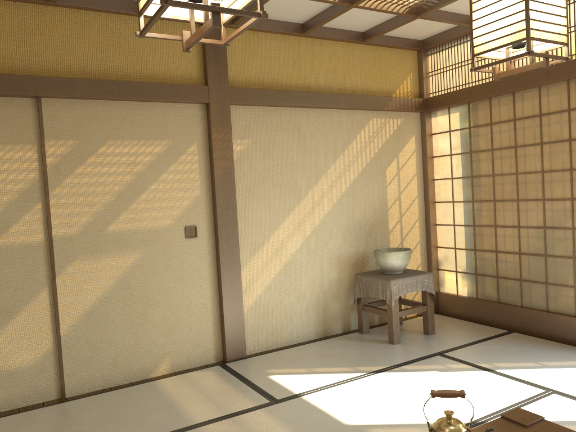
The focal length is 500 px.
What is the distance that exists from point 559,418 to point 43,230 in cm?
364

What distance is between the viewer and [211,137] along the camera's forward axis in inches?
166

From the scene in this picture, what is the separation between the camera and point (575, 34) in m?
4.09

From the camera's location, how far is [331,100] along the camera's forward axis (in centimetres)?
483

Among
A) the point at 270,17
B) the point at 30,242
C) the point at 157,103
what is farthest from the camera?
the point at 270,17

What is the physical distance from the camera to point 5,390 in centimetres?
356

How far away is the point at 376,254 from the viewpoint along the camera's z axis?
4724 millimetres

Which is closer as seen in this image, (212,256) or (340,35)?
(212,256)

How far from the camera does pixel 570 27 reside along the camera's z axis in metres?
4.12

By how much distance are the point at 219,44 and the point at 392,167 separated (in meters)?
4.25

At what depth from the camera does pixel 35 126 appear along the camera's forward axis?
3638 millimetres

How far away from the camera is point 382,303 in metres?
5.00

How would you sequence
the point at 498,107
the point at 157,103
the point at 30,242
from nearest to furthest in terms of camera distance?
the point at 30,242
the point at 157,103
the point at 498,107

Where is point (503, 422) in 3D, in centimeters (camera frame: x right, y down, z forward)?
(96, 92, 222)

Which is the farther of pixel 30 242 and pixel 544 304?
pixel 544 304

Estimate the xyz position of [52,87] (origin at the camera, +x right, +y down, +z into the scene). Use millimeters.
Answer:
(-1700, -928, 3602)

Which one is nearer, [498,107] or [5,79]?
[5,79]

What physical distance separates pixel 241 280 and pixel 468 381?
198 cm

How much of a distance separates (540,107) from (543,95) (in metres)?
0.10

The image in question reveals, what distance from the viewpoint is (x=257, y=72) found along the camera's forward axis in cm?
451

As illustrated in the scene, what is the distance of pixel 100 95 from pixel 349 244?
8.78 feet

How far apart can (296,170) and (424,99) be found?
5.86ft

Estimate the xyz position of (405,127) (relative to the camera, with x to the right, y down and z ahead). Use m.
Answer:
(1.27, -0.96, 5.40)
